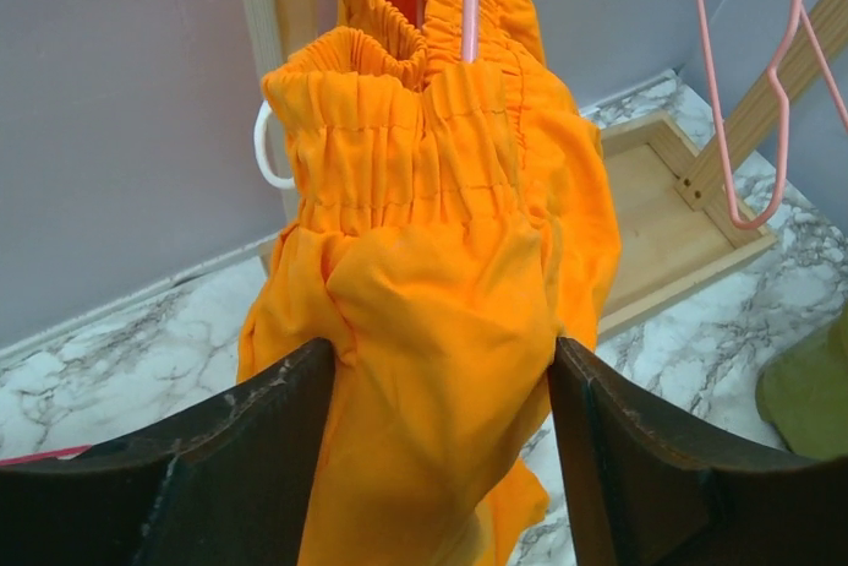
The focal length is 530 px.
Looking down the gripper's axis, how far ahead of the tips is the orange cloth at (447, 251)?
0.8 centimetres

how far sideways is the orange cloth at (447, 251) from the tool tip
right: 0.2 centimetres

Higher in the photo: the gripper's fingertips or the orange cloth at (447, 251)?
the orange cloth at (447, 251)

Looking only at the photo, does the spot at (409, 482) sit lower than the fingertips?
yes

